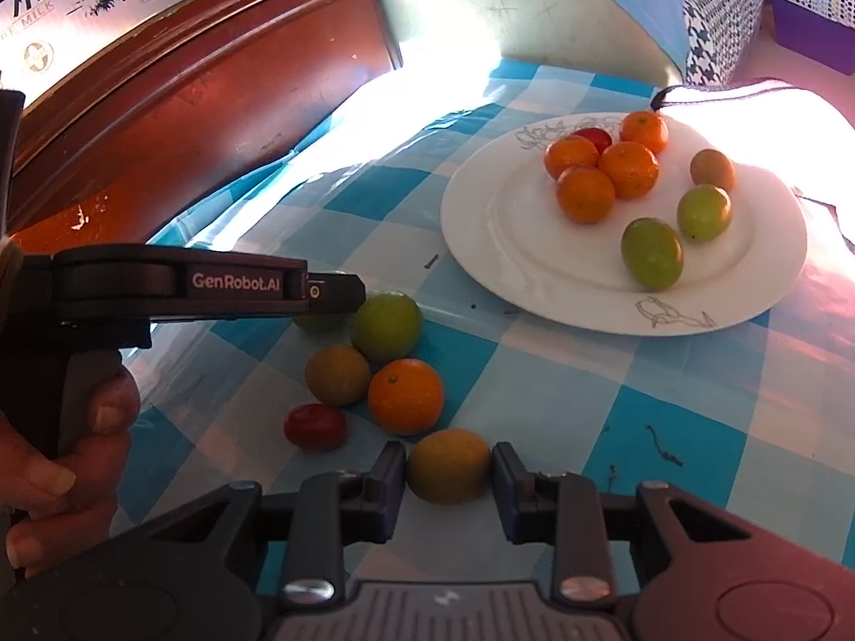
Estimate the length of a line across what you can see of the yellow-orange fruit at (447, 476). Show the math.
Physical size ~ 2.3 cm
Opposite edges: (445, 505), (451, 429)
Size in the image = sqrt((451 - 445)**2 + (505 - 429)**2) = 76 px
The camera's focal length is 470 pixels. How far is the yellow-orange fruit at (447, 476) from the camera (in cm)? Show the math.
Depth = focal length * physical size / size in the image = 470 * 2.3 / 76 = 14.2 cm
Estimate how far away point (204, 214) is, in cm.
35.4
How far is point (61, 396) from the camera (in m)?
0.113
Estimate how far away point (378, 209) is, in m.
0.292
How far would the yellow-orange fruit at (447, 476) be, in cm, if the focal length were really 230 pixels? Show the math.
Depth = focal length * physical size / size in the image = 230 * 2.3 / 76 = 7.0 cm
